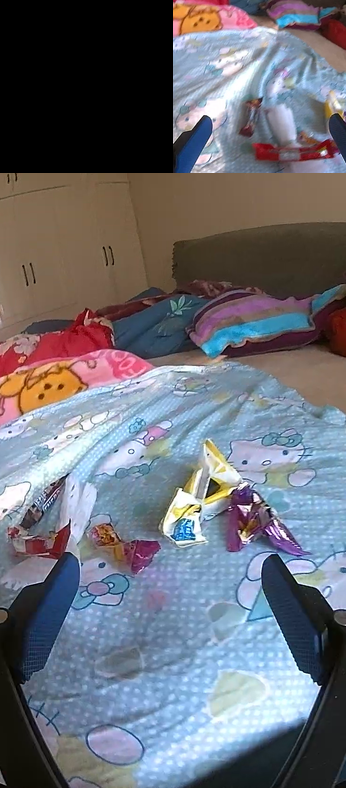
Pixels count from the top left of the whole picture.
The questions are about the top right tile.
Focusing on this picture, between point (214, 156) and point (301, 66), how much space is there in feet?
1.14

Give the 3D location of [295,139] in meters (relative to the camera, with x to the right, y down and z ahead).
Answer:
(0.057, 0.087, 0.217)

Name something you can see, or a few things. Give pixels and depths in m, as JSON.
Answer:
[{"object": "dark red wrapper", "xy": [251, 117], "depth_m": 0.234}, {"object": "white wrapper", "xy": [283, 123], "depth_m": 0.227}]

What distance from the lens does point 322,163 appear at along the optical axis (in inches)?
6.48

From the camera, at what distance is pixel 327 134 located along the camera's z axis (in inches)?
10.10

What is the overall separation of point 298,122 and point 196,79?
22.4cm

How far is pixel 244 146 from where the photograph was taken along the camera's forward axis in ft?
0.67

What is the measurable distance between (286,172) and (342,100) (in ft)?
0.89

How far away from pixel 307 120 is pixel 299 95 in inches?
3.01

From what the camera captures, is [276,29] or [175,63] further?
[276,29]

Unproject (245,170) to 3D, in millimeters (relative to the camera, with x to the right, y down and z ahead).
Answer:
(-21, 118, 177)

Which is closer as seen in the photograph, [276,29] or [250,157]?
[250,157]

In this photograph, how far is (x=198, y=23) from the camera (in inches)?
15.54

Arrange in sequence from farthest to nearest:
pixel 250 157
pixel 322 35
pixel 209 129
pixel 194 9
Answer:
pixel 322 35 → pixel 194 9 → pixel 250 157 → pixel 209 129

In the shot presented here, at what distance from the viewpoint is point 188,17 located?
361 millimetres

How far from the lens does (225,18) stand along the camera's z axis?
447 mm

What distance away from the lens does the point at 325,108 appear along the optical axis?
28.9 centimetres

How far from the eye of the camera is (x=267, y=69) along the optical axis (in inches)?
13.87
